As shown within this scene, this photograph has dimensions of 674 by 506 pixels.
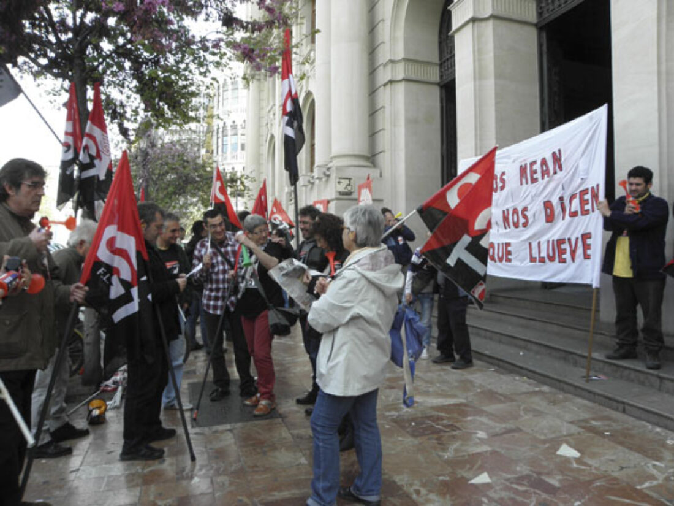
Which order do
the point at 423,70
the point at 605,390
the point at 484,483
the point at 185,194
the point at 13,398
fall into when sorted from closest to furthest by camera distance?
the point at 13,398, the point at 484,483, the point at 605,390, the point at 423,70, the point at 185,194

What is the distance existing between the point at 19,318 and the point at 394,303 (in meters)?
2.15

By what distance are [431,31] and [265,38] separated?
4472 mm

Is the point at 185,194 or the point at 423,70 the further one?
the point at 185,194

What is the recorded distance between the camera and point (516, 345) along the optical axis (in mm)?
6762

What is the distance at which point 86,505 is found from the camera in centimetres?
311

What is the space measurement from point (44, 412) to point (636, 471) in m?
3.96

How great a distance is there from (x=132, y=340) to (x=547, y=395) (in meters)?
4.15

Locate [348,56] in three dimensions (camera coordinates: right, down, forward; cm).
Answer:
(32, -531, 1306)

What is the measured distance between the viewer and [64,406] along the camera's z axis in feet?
13.9

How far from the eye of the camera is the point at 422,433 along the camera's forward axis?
418cm

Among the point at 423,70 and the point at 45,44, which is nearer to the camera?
the point at 45,44

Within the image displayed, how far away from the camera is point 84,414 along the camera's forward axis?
195 inches

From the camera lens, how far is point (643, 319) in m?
5.41

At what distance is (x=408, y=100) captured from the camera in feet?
40.3

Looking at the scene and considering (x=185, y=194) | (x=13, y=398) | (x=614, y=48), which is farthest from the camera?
(x=185, y=194)

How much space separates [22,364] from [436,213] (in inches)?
118

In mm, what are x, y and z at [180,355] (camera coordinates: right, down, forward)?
(-1535, 1004, 4734)

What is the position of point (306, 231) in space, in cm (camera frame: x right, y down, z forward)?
(-32, -22, 503)

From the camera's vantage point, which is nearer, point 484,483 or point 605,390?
point 484,483

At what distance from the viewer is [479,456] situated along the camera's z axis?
12.2ft

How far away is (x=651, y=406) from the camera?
4.30 metres

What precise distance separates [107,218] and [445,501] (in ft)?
9.57
